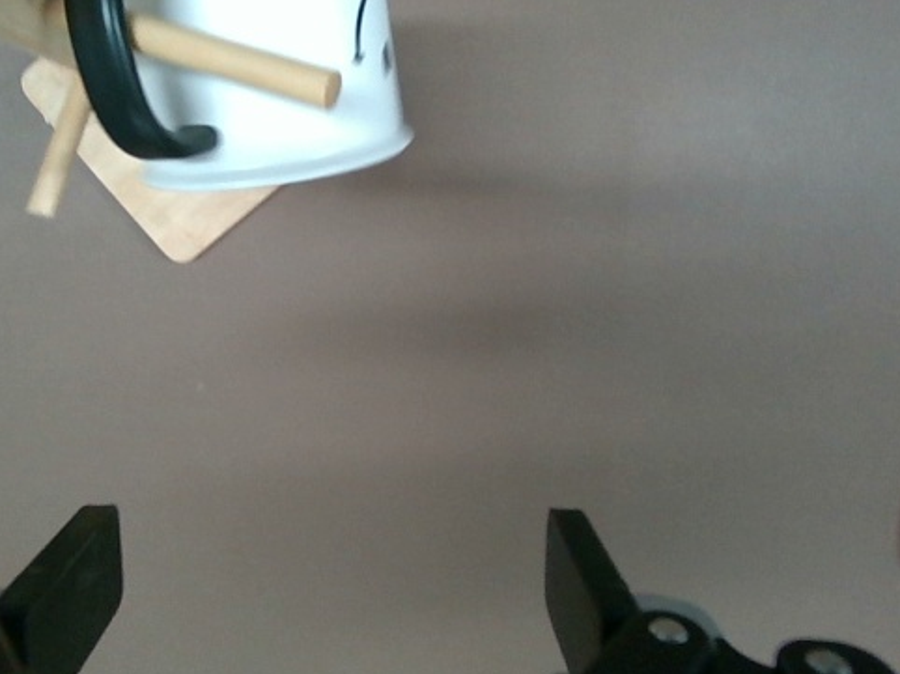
Operator: The cup @ [266, 14] is the target. How far do I shift sideways and vertically to align? Measure in cm. Roughly is fine. Write numbers in words.
Robot: left by two centimetres; up by twelve centimetres
Operator: 1 centimetre forward along the gripper axis — would that still leave it short of the cup @ [266, 14]?
Robot: yes
